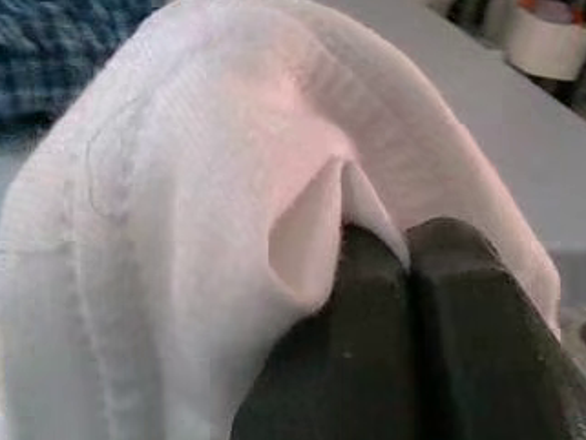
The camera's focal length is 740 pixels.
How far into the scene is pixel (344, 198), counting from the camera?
8.4 centimeters.
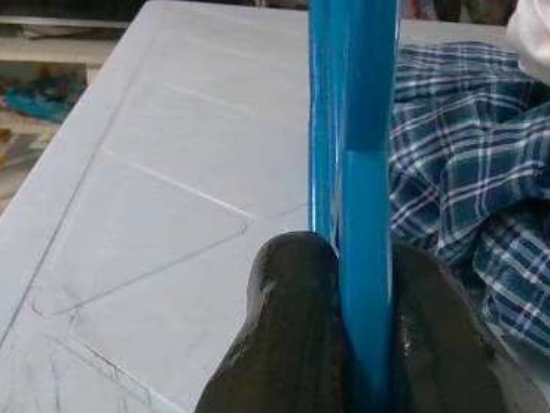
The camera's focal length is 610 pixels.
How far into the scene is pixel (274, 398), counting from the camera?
6.0 centimeters.
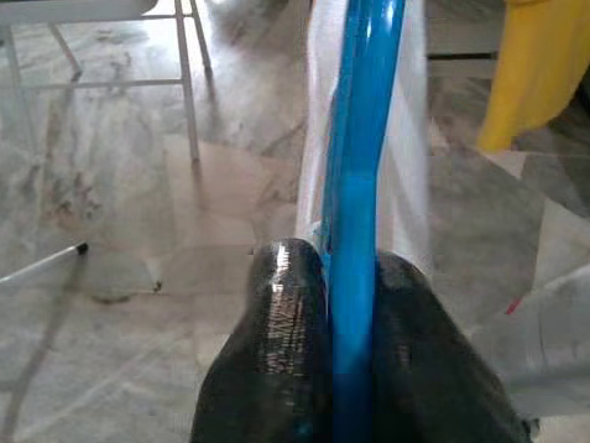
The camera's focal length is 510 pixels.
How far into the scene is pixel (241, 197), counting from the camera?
119.4 centimeters.
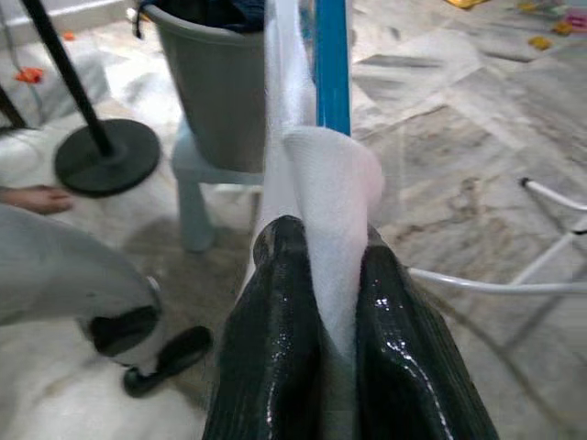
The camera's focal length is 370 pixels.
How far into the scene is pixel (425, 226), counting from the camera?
103.2 centimeters.
